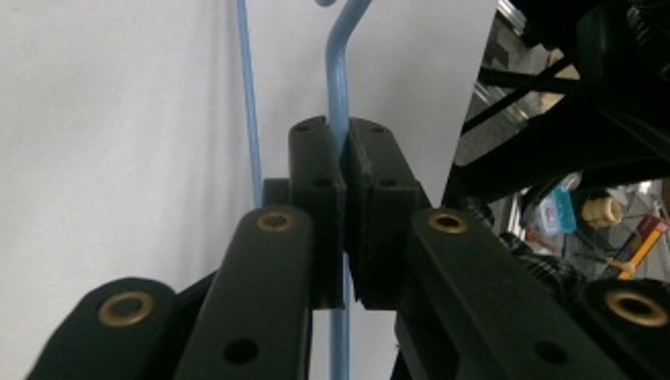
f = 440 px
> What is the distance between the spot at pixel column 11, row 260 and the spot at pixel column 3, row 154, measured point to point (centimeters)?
around 3.9 centimeters
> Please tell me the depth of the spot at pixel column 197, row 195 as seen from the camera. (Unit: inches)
around 7.7 inches
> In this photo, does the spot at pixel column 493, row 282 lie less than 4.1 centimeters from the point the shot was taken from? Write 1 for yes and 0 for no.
0
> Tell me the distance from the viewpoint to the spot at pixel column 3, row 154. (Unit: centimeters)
around 15.6 centimeters
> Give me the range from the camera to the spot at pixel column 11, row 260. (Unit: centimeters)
around 14.9 centimeters
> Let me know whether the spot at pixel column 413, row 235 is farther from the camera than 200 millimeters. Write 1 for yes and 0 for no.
0
